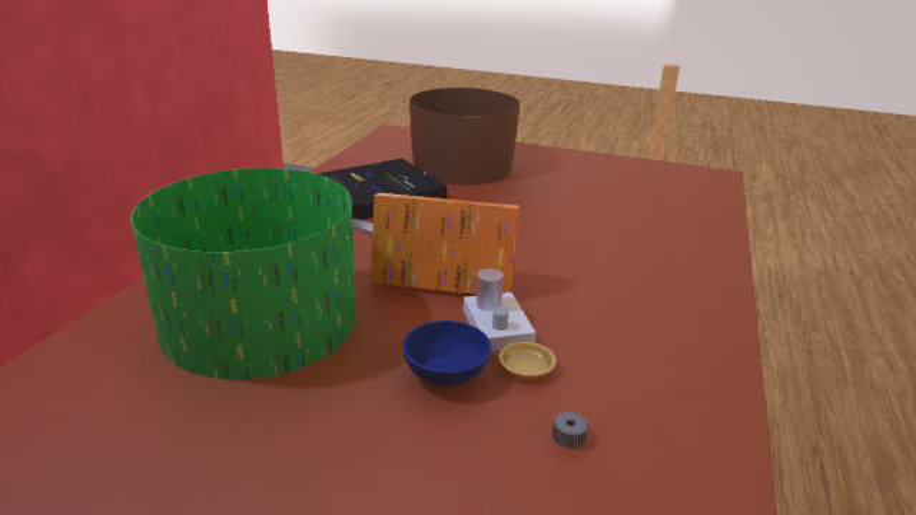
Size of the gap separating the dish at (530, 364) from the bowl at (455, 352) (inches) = 0.6
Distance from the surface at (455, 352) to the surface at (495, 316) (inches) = 2.2
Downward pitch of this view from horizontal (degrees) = 28
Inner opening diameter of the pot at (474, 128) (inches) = 7.3
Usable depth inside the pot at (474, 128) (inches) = 4.5
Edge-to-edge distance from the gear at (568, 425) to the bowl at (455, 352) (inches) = 3.3
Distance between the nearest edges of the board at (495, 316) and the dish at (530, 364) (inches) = 0.2
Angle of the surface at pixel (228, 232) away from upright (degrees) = 0
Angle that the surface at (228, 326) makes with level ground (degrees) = 90
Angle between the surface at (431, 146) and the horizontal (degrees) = 86
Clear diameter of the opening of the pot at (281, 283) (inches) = 8.3
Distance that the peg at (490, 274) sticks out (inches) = 1.5
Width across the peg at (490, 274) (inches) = 1.1
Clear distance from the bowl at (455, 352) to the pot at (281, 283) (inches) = 3.0
